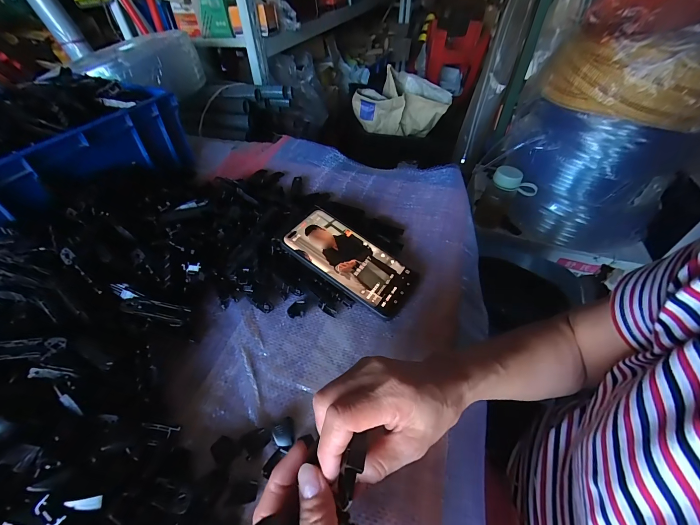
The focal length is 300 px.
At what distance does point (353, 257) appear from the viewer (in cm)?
36.9

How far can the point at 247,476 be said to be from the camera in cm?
24.2

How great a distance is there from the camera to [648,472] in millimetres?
174

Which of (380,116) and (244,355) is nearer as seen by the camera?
(244,355)

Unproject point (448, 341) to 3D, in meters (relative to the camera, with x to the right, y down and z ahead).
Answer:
(0.105, 0.085, 0.327)

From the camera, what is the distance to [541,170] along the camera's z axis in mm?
726

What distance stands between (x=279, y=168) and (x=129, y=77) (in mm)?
429

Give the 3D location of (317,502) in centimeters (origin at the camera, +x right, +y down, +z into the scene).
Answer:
(-1.8, 13.3, 16.9)

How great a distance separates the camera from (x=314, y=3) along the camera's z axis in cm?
102.9

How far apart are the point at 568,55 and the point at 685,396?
0.720 metres

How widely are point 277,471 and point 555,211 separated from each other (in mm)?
836

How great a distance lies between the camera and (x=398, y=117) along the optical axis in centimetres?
108.2

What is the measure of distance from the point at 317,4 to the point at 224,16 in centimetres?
38.4

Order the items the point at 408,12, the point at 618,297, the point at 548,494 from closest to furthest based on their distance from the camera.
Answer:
1. the point at 618,297
2. the point at 548,494
3. the point at 408,12

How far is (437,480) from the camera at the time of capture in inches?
9.47

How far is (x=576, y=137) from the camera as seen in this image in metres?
0.647

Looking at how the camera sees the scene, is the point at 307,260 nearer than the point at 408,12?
Yes

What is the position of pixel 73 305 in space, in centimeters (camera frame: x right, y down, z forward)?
(-26.7, 4.2, 29.4)

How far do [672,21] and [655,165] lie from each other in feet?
0.821

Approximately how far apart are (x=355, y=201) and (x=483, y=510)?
15.73 inches

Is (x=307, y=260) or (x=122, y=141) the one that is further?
(x=122, y=141)

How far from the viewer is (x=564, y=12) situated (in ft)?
2.426

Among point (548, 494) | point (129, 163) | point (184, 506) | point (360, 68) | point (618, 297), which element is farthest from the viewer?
point (360, 68)
